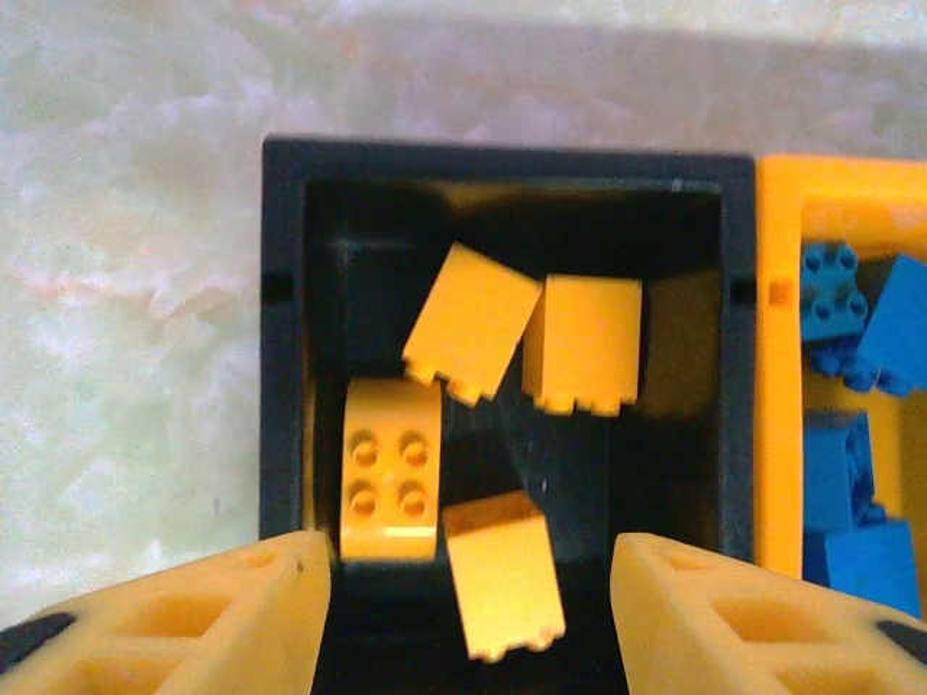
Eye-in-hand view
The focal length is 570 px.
If the goal is to get the black bin at pixel (x=281, y=333) farther from the photo's vertical midline, should I tap its right or left side?

Right

Hit the black bin at pixel (x=281, y=333) sideways toward the nearest side edge of the frame. Which way is that, right or left?

Left

